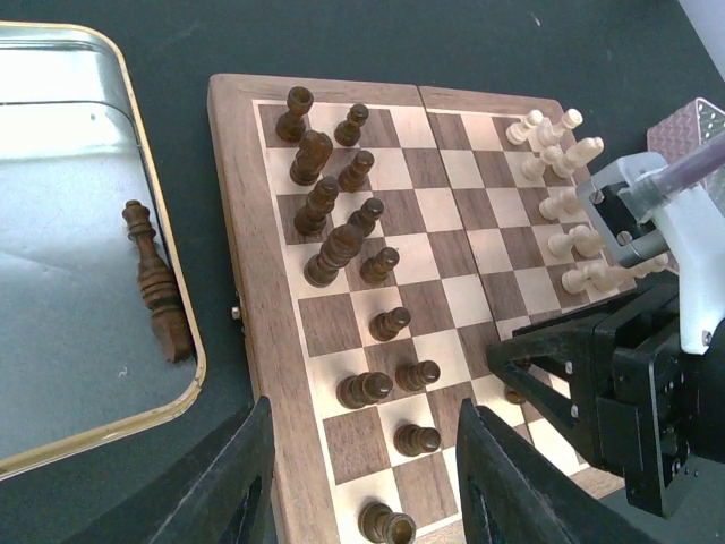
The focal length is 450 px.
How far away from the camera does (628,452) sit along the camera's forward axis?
0.532 ft

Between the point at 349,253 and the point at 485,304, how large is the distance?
0.11 m

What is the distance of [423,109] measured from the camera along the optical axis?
310mm

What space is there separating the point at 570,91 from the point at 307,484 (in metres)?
0.43

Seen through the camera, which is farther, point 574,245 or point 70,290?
point 574,245

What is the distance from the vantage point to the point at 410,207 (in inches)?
10.88

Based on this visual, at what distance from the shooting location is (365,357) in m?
0.23

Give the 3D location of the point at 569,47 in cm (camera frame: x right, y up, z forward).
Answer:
(21.4, 23.8, 46.0)

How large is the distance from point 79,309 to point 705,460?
11.21 inches

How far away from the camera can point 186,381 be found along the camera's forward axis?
21.8 centimetres

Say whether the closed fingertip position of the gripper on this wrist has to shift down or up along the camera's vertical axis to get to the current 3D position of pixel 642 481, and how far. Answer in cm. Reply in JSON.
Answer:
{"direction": "down", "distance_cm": 4.2}

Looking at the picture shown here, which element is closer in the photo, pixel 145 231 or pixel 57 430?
pixel 57 430

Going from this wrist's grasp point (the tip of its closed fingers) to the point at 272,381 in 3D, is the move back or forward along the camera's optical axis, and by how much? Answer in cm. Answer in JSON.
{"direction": "forward", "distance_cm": 11.5}

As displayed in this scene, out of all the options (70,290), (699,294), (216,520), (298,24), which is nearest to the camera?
(216,520)

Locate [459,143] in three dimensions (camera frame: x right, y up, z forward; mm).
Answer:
(67, 92, 312)

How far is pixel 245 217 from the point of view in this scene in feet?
0.77

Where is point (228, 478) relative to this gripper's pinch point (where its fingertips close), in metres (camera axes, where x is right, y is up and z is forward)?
(-0.021, 0.002, -0.029)

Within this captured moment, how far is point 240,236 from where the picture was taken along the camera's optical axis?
9.05 inches

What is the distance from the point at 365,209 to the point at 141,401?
0.14m

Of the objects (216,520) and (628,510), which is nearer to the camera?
(216,520)

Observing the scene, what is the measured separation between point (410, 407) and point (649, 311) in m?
0.12

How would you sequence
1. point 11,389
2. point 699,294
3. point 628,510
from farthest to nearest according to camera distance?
point 628,510 > point 11,389 > point 699,294

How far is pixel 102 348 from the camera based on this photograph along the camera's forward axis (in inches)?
8.24

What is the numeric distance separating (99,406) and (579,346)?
0.704 feet

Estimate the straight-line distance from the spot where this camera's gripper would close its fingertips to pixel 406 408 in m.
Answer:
0.14

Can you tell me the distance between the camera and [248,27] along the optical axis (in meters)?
0.31

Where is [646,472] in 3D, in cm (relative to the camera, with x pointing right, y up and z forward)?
(10.2, -7.1, 15.9)
